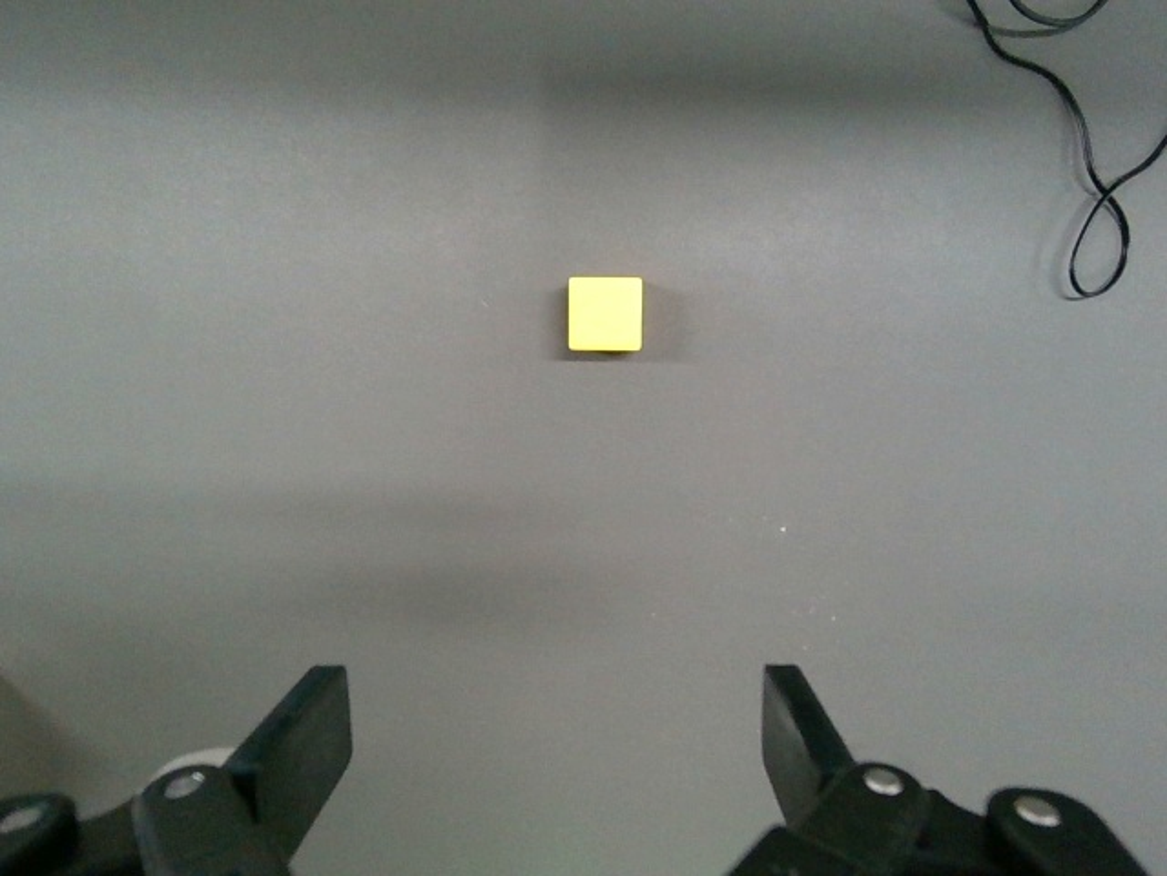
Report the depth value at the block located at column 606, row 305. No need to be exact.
The image puts the block located at column 606, row 305 at a depth of 19 inches.
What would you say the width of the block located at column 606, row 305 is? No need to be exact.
To fit around the block located at column 606, row 305, the fingers should spread 2 inches.
